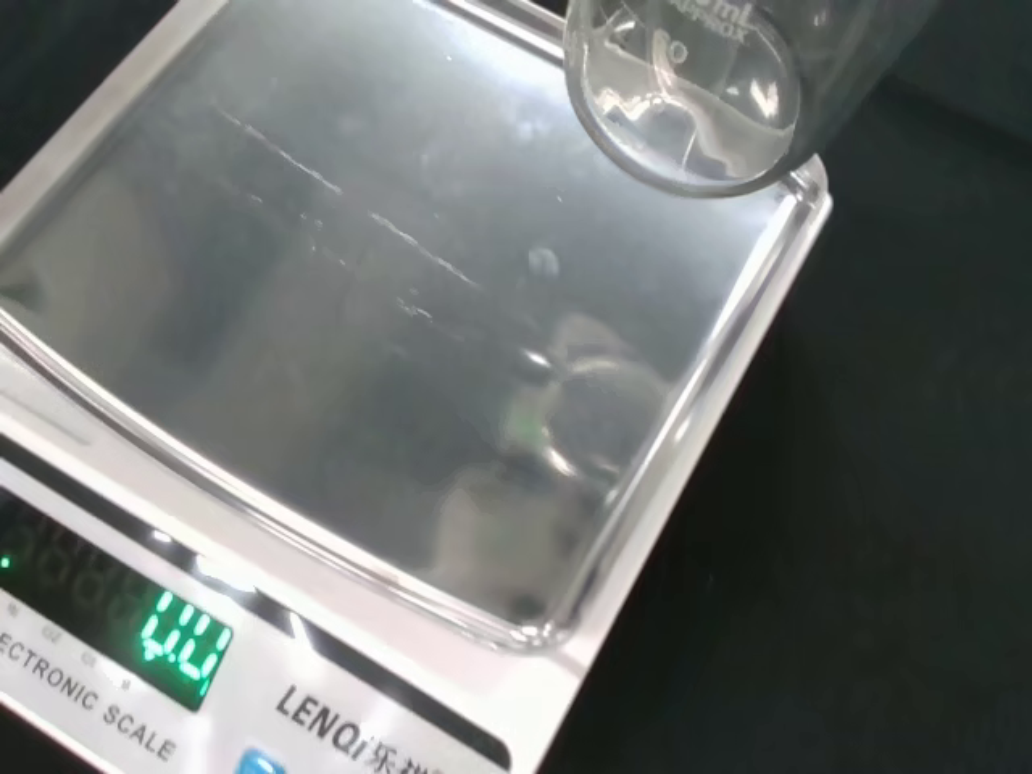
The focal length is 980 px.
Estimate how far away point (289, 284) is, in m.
0.26
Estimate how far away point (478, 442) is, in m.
0.24
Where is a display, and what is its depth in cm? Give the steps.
Position in the image: (145, 628)
Endpoints: (74, 636), (121, 563)
Size in the image = sqrt((121 - 74)**2 + (636 - 563)**2) = 87 px
True size ~ 2.4 cm
Depth = focal length * true size / size in the image = 980 * 2.4 / 87 = 27.0 cm
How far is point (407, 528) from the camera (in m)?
0.24
